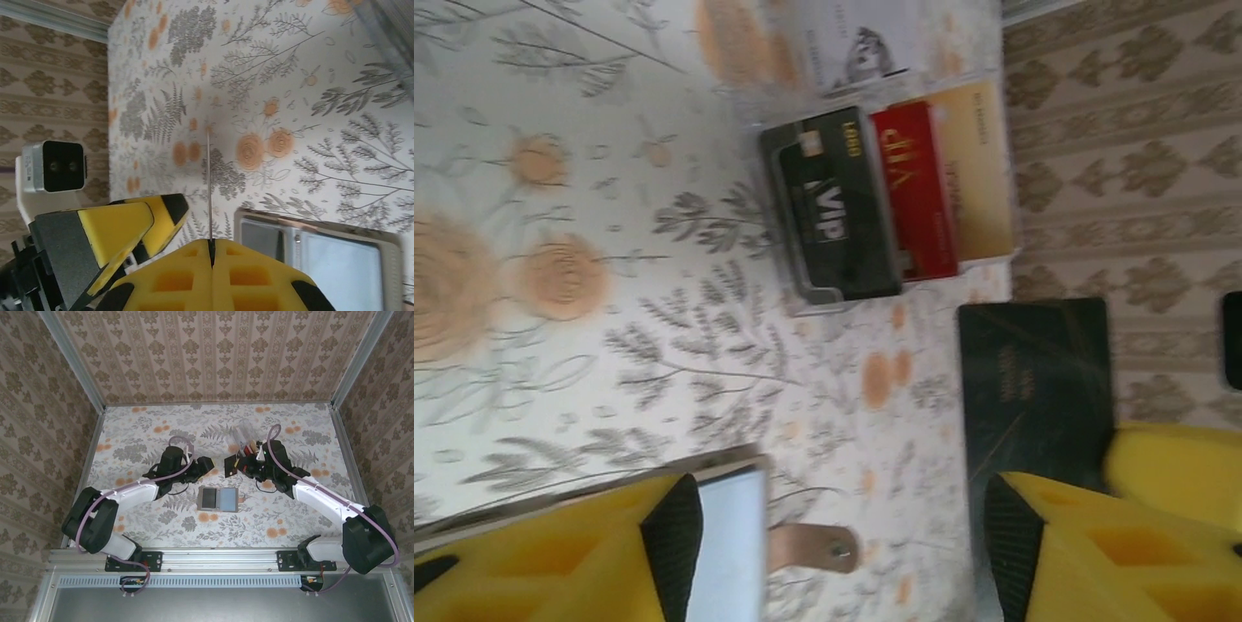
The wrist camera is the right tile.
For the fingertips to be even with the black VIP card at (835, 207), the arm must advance 17.3 centimeters.
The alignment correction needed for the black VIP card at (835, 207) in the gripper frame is 0.1 centimeters to the left and 1.0 centimeters up.
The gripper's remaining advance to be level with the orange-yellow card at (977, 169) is 19.6 centimeters.
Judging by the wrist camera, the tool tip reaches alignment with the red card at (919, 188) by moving up.
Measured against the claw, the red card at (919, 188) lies right.
